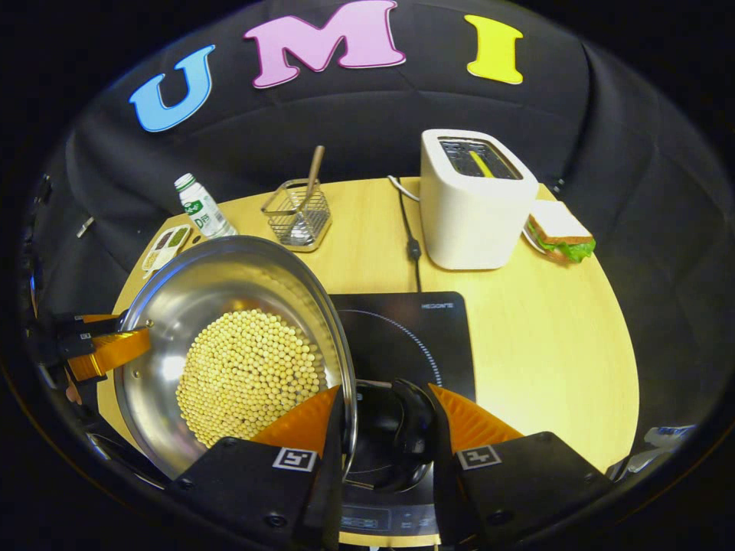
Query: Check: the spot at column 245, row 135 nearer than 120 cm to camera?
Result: Yep
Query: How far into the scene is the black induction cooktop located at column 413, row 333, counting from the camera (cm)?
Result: 24.9 cm from the camera.
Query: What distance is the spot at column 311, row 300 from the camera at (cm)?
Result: Its depth is about 16.5 cm.
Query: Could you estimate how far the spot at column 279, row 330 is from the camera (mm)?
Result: I'd estimate 209 mm.
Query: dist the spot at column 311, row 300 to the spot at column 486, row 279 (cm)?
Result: Estimated: 26.9 cm.
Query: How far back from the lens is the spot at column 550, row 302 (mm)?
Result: It's 286 mm away.
